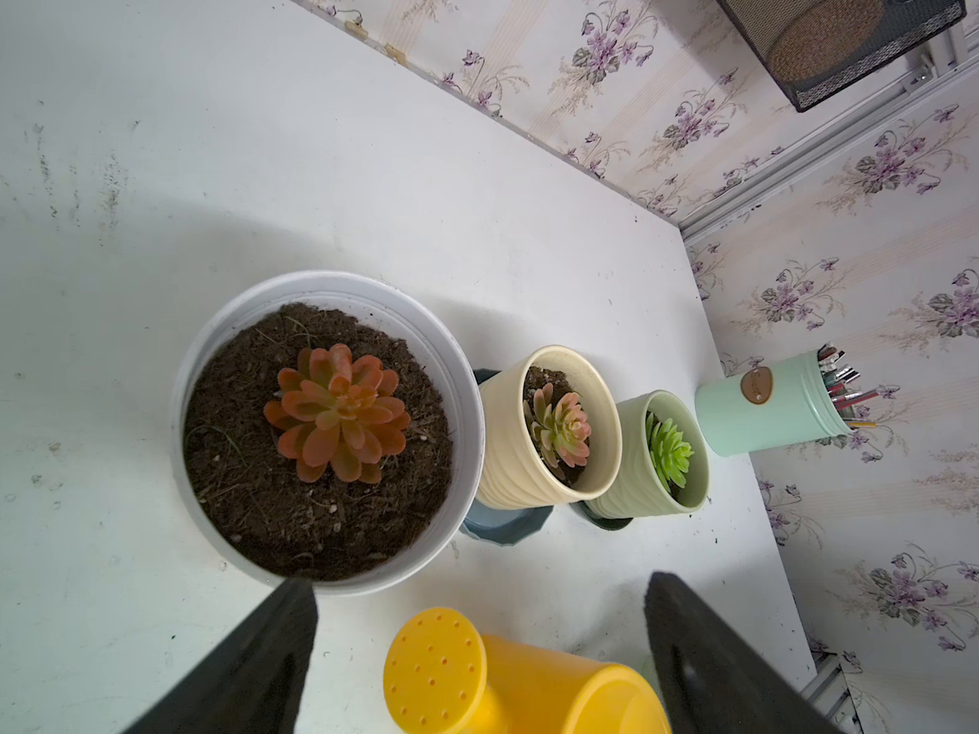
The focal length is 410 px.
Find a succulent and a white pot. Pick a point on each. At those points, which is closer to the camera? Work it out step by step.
Succulent: pixel (342, 421), depth ≈ 18.4 cm
White pot: pixel (517, 482), depth ≈ 27.6 cm
Compare the depths: 18.4 < 27.6
Closer to the camera: succulent
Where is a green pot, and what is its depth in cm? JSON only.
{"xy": [636, 495], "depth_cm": 35.2}
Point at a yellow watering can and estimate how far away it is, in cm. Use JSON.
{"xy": [469, 681], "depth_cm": 17.3}
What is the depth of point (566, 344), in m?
0.476
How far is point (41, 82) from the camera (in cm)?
25.0
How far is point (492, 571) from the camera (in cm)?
32.6
